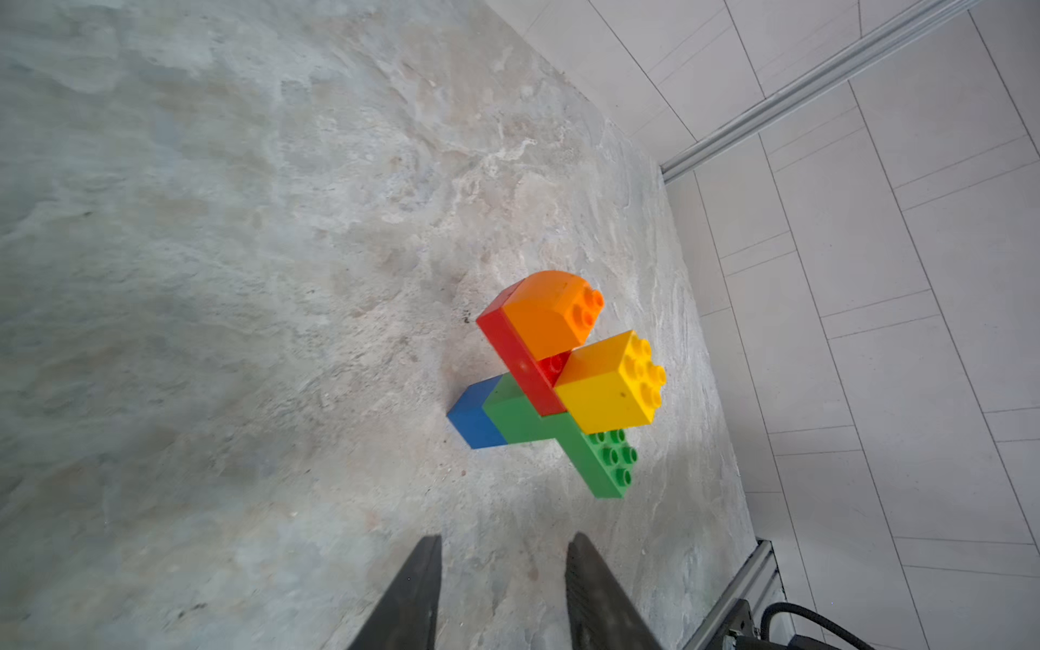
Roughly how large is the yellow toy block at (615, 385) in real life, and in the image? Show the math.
Real size ≈ 5.2 cm
Opposite edges: (563, 403), (664, 369)
Size in the image = sqrt((664 - 563)^2 + (403 - 369)^2) = 107 px
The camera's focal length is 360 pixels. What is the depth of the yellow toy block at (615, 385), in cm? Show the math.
Depth = focal length * real size / size in the image = 360 * 5.2 / 107 = 17.5 cm
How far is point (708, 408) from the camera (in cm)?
60.8
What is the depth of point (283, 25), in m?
0.236
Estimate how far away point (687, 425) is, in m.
0.527
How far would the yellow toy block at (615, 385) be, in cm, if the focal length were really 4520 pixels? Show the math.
Depth = focal length * real size / size in the image = 4520 * 5.2 / 107 = 219.7 cm
